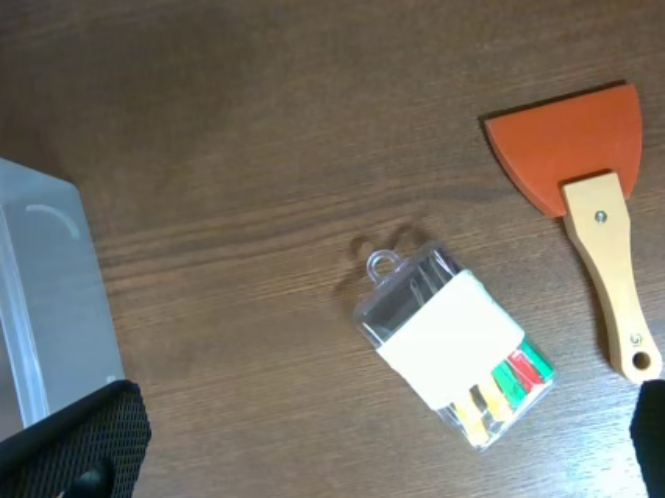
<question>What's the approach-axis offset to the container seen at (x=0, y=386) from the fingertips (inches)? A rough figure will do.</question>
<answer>That'd be 7 in.</answer>
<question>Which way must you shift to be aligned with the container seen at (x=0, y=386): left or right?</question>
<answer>I'm going with left.</answer>
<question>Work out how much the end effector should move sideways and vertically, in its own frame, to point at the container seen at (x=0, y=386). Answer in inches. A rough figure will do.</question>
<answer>Move the gripper 10 in left and 6 in down.</answer>
